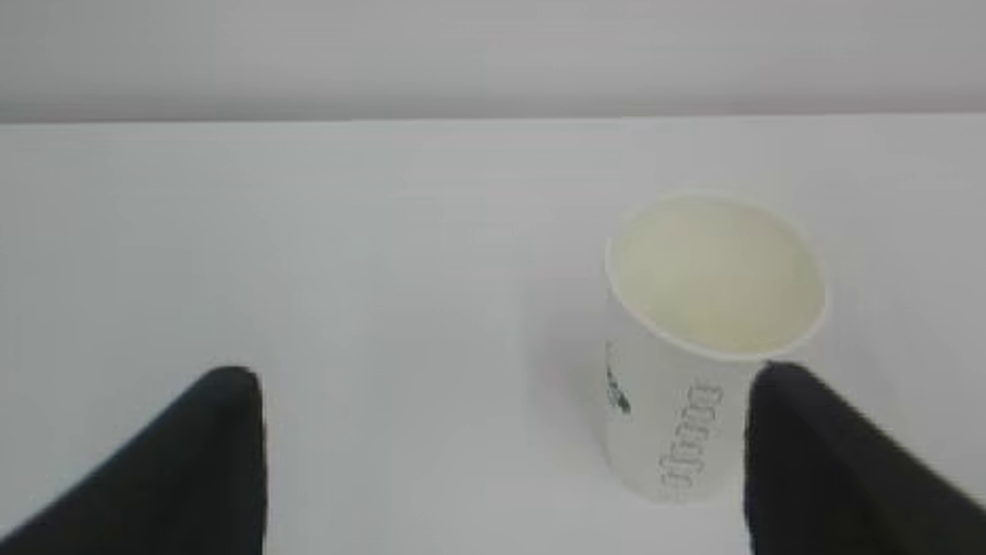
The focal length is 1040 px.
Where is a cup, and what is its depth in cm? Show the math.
Position in the image: (720, 289)
Endpoints: (717, 195), (717, 490)
Size in pixels = 490 - 195 = 295 px
Real size ≈ 12.7 cm
Distance = focal length × real size / size in pixels = 1040 × 12.7 / 295 = 44.8 cm
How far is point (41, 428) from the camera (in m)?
0.472
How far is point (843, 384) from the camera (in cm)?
50.8
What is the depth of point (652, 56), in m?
0.655
